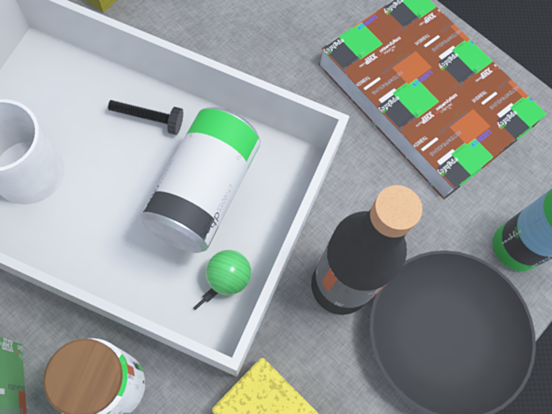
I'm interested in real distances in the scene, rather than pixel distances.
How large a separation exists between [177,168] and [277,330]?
18.6 centimetres

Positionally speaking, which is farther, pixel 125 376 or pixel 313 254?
pixel 313 254

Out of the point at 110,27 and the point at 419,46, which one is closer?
the point at 110,27

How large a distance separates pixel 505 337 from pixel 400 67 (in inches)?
11.83

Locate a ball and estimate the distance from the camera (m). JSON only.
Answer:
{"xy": [228, 272], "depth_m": 0.543}

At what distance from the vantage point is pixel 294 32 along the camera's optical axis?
2.280 ft

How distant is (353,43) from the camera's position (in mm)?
657

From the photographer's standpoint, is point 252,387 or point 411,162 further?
point 411,162

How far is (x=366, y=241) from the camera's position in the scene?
1.375 feet

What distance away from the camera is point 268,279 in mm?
518

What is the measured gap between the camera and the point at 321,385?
1.847ft

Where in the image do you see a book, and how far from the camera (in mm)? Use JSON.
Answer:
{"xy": [430, 91], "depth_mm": 641}

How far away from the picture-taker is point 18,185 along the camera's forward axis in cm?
55.8

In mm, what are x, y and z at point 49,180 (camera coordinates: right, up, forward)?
(-223, 26, 586)

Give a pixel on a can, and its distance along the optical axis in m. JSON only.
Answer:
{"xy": [201, 180], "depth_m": 0.512}

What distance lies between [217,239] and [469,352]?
0.886ft

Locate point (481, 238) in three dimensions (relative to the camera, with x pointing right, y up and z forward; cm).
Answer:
(21.5, -3.3, 62.2)

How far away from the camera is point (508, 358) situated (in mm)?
564

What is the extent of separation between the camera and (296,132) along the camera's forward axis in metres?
0.63

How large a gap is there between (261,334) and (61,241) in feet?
0.71

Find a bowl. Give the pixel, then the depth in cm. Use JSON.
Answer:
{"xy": [452, 334], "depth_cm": 58.2}
